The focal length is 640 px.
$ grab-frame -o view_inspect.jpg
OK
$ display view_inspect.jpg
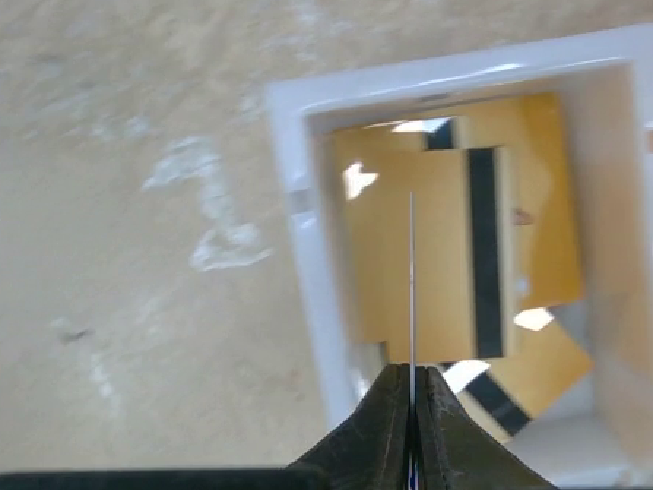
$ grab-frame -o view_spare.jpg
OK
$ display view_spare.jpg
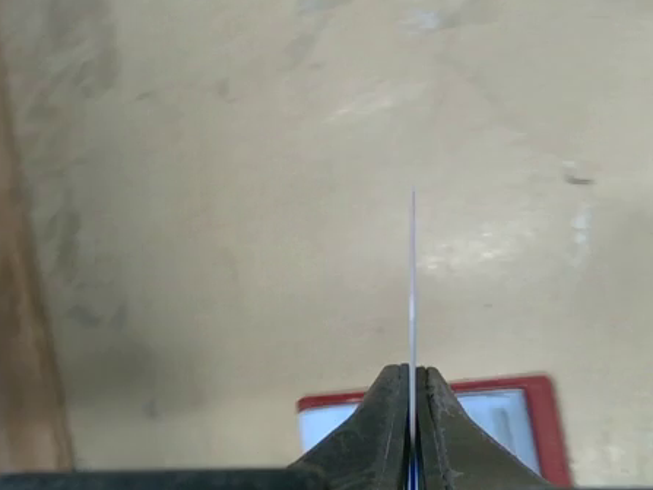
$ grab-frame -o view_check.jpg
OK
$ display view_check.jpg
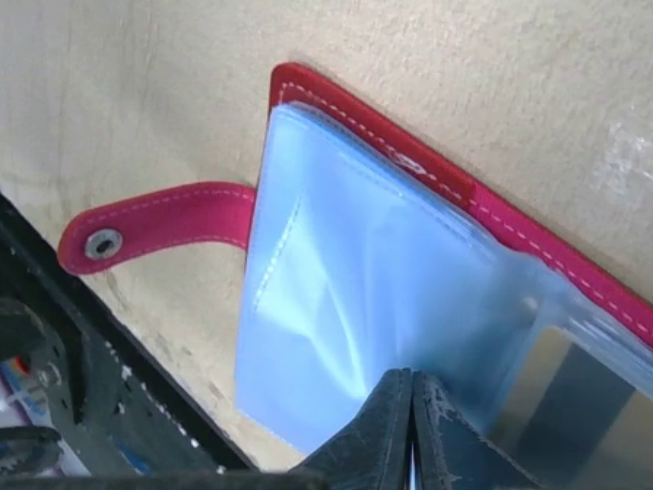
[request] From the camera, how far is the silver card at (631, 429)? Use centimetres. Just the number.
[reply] 10.4
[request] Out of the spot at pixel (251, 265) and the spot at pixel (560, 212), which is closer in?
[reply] spot at pixel (560, 212)
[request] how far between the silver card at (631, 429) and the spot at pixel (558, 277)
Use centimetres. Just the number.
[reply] 3.0
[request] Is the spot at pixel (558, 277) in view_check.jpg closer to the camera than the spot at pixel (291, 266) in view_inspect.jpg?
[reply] Yes
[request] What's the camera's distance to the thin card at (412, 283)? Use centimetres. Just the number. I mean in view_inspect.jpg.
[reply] 25.7
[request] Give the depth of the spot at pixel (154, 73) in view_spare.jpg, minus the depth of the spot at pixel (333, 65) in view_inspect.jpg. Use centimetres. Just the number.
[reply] 18.2
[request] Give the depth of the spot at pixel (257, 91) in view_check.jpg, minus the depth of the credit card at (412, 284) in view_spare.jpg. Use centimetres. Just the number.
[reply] -17.2
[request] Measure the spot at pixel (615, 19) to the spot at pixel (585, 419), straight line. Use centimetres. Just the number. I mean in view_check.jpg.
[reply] 6.9
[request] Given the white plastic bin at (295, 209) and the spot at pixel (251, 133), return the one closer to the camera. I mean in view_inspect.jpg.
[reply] white plastic bin at (295, 209)
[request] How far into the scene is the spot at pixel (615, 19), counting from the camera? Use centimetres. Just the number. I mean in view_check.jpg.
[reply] 9.2
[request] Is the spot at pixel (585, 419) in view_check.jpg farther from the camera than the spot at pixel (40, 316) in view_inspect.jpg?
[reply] No
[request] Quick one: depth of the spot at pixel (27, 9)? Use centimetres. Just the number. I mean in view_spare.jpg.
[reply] 52.3
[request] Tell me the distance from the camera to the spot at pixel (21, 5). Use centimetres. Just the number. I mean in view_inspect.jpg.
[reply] 27.3
